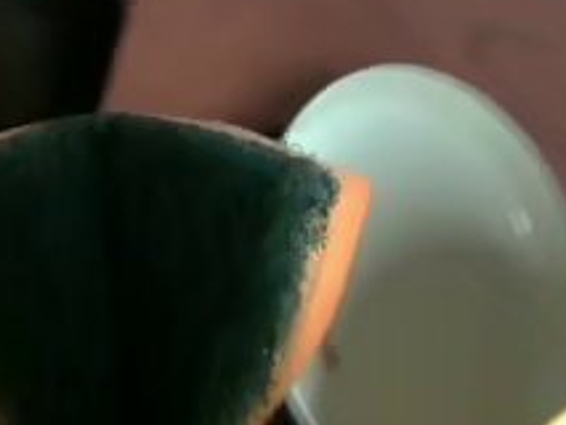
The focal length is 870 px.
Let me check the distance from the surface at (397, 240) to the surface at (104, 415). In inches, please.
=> It comes to 12.9 inches.
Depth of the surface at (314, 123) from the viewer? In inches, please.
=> I'd say 14.2 inches.
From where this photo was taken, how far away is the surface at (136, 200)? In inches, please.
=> I'd estimate 3.1 inches.
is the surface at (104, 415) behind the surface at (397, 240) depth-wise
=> No
